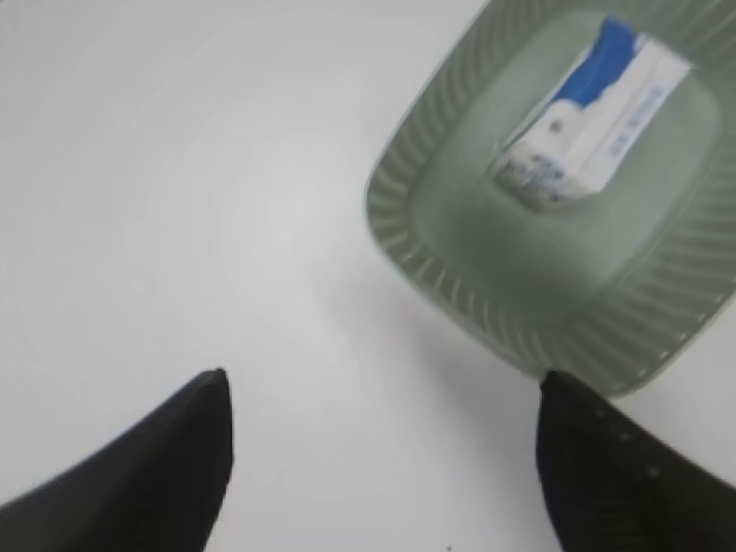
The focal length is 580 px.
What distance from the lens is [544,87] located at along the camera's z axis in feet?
1.08

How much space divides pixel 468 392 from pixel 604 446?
25.6cm

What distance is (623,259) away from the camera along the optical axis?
329mm

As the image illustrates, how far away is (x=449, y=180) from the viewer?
336 millimetres

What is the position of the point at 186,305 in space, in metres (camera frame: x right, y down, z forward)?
(-0.109, 0.018, 0.351)

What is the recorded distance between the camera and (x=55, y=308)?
14.05 inches

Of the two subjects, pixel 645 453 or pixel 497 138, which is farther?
pixel 497 138

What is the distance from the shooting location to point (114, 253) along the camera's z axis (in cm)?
35.3

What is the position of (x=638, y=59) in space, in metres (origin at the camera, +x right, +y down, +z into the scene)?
(0.125, -0.100, 0.266)

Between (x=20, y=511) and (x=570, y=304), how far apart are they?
1.001ft

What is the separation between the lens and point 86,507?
0.07 meters

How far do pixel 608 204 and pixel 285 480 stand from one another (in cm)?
24.8

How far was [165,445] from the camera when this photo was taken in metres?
0.09

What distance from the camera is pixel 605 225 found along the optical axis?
330 mm

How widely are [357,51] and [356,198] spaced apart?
0.285 feet

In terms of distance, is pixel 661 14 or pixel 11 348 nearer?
pixel 661 14

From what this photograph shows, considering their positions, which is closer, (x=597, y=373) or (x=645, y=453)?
(x=645, y=453)

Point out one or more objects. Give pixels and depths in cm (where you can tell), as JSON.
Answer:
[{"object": "milk", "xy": [588, 119], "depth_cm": 26.8}, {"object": "basket", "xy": [464, 296]}]
